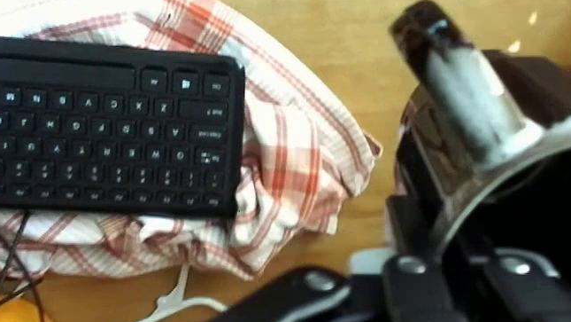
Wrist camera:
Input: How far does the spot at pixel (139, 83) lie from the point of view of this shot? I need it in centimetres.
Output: 50.9 centimetres
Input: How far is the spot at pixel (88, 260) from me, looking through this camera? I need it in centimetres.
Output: 58.0 centimetres
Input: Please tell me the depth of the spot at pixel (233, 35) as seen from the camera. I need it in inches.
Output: 20.7 inches
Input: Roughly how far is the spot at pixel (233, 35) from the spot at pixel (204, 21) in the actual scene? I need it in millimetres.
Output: 25 millimetres
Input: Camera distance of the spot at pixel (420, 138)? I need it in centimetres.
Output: 17.1 centimetres
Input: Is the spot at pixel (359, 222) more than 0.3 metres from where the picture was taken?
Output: yes
